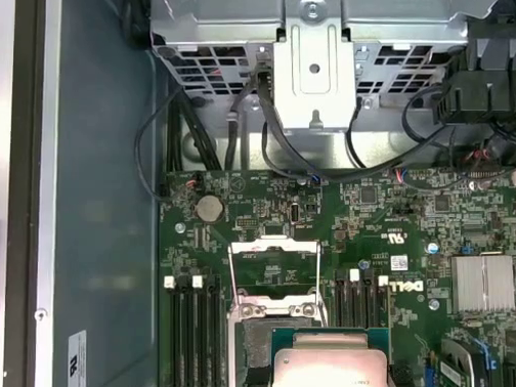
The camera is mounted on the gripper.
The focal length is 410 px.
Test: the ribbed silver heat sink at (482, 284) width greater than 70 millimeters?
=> No
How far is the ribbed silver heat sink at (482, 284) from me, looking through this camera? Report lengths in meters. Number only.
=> 0.305
